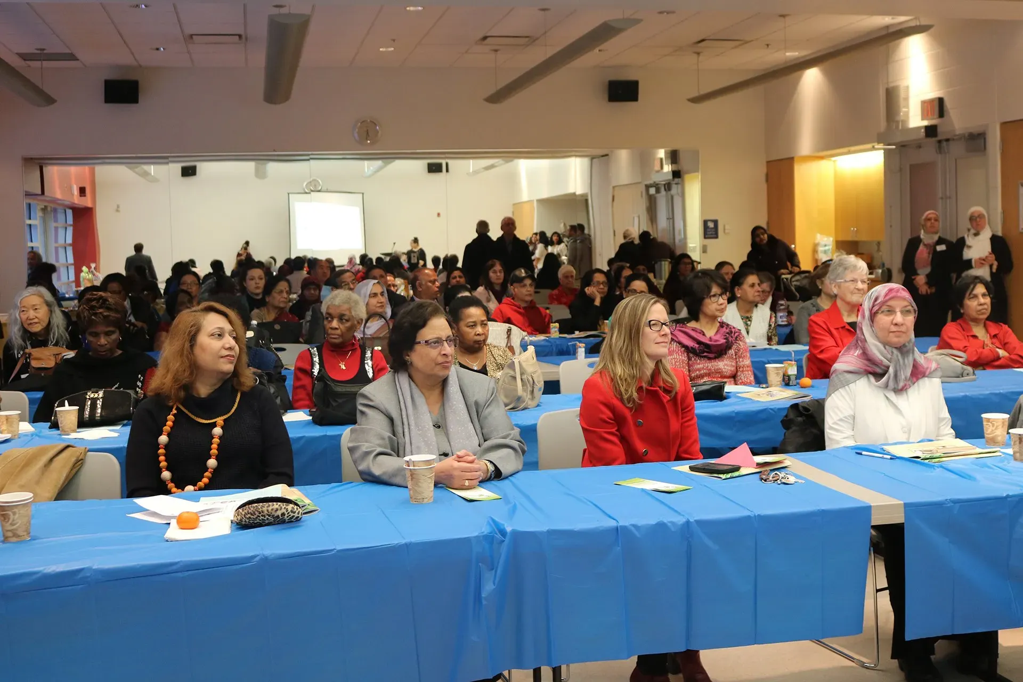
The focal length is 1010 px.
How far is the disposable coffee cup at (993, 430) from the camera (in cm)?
348.4
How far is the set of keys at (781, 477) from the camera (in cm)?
306.2
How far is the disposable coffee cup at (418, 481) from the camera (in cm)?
289.3
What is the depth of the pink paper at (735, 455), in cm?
330.3
